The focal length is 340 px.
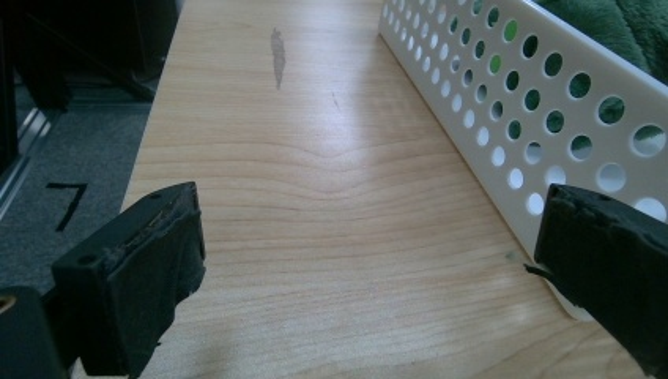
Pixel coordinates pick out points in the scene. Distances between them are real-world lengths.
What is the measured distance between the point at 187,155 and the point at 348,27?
0.21m

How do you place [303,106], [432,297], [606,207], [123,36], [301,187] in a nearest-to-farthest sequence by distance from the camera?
[606,207] → [432,297] → [301,187] → [303,106] → [123,36]

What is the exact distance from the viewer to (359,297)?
0.13 m

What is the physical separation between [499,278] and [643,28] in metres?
0.17

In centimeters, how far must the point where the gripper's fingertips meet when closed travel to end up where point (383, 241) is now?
4.5

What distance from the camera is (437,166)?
19.0cm

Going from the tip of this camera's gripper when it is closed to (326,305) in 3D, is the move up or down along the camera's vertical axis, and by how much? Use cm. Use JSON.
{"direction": "down", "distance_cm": 4.1}

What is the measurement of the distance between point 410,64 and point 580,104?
144 mm

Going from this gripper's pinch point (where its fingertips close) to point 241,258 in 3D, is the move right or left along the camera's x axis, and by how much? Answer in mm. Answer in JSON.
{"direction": "left", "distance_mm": 46}

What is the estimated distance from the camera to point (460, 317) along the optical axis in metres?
0.13

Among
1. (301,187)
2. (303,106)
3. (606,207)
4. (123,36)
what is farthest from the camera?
(123,36)

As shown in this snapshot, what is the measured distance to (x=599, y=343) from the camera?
131 millimetres

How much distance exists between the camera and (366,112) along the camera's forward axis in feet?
0.71

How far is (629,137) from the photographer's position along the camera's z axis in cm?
10.6

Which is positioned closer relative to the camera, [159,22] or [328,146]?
[328,146]

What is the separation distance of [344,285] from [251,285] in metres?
0.04

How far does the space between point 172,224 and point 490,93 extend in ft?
0.51

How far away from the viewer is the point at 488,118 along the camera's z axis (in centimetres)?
17.0

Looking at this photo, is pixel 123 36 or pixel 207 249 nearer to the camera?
pixel 207 249

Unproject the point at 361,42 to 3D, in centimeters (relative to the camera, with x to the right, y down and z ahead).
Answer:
(2.3, -12.3, 28.6)

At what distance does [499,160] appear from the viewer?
0.17m

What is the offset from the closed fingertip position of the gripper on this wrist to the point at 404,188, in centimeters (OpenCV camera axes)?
(2.6, -0.2, 6.2)

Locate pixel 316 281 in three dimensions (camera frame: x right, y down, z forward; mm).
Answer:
(-7, 35, 132)

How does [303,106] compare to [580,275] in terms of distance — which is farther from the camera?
[303,106]

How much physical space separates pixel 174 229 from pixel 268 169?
99mm

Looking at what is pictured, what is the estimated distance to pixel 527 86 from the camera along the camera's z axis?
146 millimetres

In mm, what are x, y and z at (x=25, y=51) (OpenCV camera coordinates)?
(-896, -402, 988)
